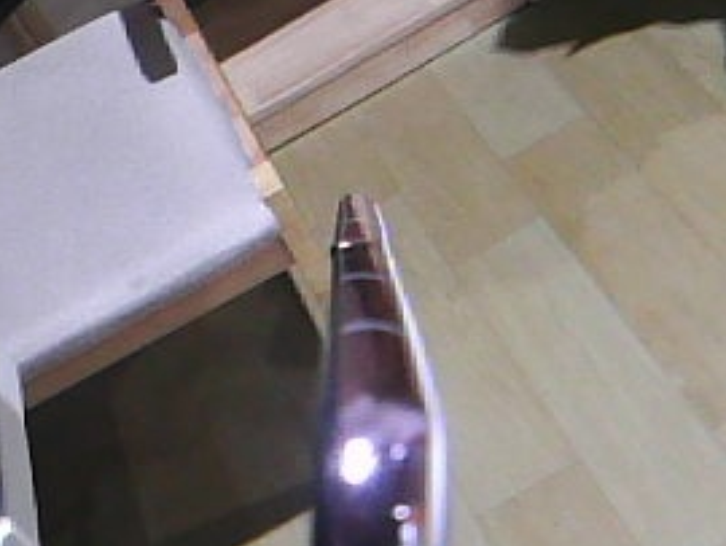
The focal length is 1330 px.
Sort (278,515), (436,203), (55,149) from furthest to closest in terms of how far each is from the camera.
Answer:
(436,203)
(278,515)
(55,149)

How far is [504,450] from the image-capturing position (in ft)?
4.629

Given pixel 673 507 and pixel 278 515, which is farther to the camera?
pixel 278 515

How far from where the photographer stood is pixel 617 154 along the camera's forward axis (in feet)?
5.369

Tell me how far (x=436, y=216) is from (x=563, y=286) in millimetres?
218

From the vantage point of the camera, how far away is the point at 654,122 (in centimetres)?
164.8

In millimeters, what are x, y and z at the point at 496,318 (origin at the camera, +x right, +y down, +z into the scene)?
(155, 54, 1535)

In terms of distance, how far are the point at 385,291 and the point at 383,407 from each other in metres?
0.021

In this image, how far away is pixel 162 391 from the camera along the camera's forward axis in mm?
1651

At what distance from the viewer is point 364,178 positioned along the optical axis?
1.768 meters

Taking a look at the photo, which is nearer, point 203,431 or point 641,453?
point 641,453

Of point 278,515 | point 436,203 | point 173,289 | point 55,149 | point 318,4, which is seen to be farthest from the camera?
point 318,4

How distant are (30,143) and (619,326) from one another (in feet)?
2.146

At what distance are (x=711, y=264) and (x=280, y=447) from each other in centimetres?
52.8

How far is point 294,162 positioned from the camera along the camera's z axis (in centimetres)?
183.5

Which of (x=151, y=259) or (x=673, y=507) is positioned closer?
(x=151, y=259)

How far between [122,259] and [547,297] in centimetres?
57.0

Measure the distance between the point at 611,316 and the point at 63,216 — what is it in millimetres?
620

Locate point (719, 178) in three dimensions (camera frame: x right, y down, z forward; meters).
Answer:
(0.414, -0.108, 1.557)

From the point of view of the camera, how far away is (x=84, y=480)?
5.251 ft

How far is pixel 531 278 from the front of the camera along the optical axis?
5.107 ft

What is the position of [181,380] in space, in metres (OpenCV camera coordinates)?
(-0.226, 0.135, 1.650)

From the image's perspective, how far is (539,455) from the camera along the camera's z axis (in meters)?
1.394
